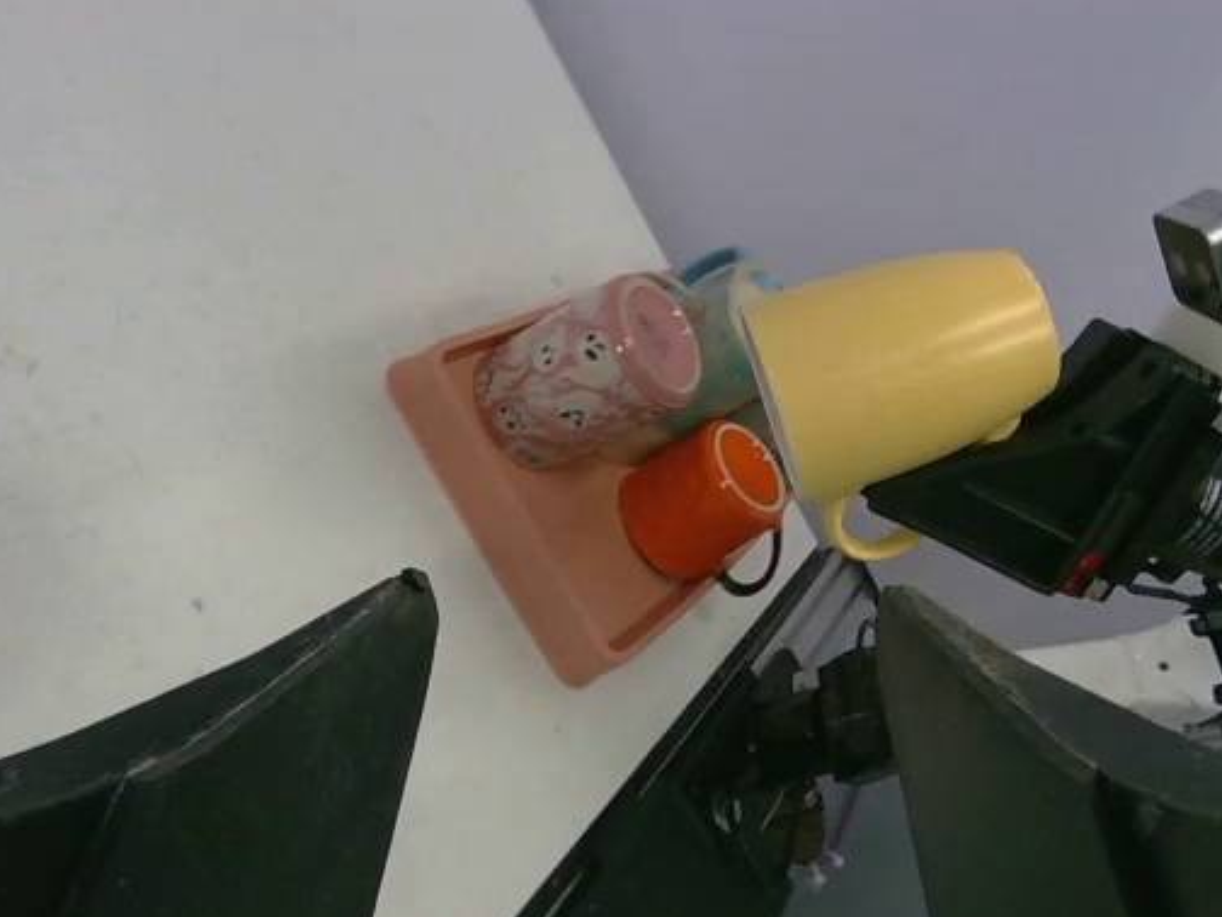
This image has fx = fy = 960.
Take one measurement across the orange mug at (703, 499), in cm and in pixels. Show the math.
Actual size ≈ 11.9 cm
Edge pixels: (686, 581), (721, 420)
Size in the image = √((721 − 686)² + (581 − 420)²) = 165 px
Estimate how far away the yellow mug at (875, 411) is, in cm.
32.7
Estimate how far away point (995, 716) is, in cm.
9.1
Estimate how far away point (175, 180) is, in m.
0.49
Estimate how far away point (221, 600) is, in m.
0.43
